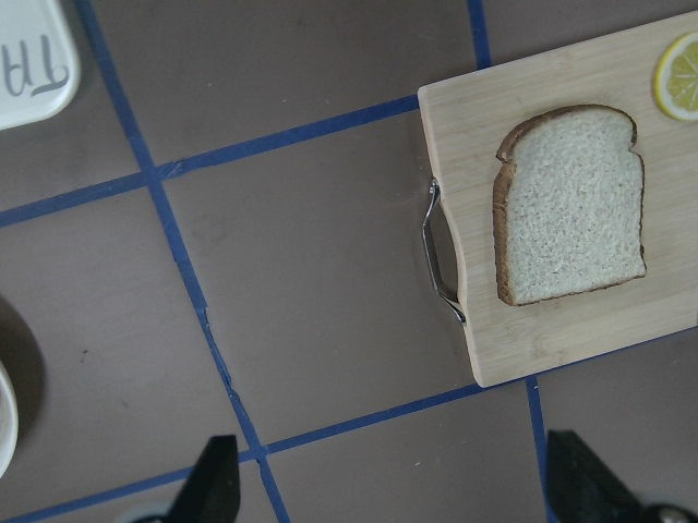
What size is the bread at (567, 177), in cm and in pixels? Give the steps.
Real size ≈ 13.3 cm
Opposite edges: (566, 107), (570, 293)
Size in the image = √((570 − 566)² + (293 − 107)²) = 186 px
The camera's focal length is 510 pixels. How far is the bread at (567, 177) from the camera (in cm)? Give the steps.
Depth = focal length × real size / size in the image = 510 × 13.3 / 186 = 36.5 cm
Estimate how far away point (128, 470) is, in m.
0.414
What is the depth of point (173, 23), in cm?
31.3
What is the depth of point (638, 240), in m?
0.364
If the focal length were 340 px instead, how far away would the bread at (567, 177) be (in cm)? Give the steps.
Depth = focal length × real size / size in the image = 340 × 13.3 / 186 = 24.3 cm
